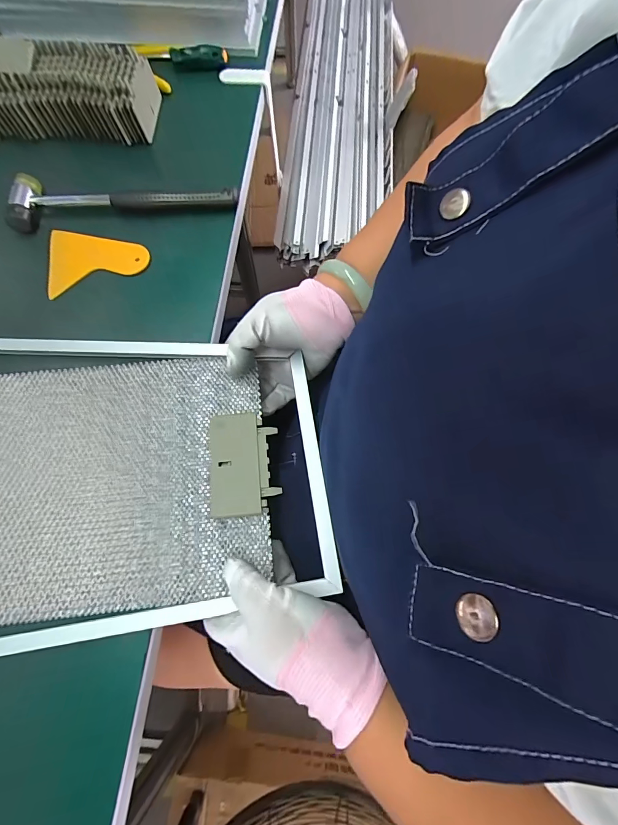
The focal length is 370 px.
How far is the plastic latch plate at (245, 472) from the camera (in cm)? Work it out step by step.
Opposite edges: (245, 413), (245, 517)
True span ≈ 8.7 cm
Apparent span = 517 − 413 = 104 px
Distance from the camera = focal length × true span / apparent span = 370 × 8.7 / 104 = 31.0 cm
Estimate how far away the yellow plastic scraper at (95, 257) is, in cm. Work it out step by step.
Opposite edges: (48, 262), (150, 262)
True span ≈ 10.6 cm
Apparent span = 150 − 48 = 102 px
Distance from the camera = focal length × true span / apparent span = 370 × 10.6 / 102 = 38.5 cm
